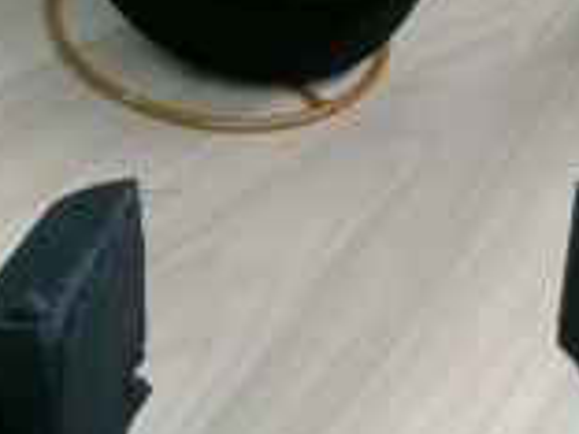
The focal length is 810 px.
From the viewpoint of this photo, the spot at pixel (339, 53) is 13.3 inches away.
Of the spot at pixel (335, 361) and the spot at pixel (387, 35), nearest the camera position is the spot at pixel (335, 361).
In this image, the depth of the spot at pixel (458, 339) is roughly 11.3 inches.
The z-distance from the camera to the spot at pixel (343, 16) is 12.5 inches.
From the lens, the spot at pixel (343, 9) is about 12.4 inches away.
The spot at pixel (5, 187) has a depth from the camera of 11.6 inches.
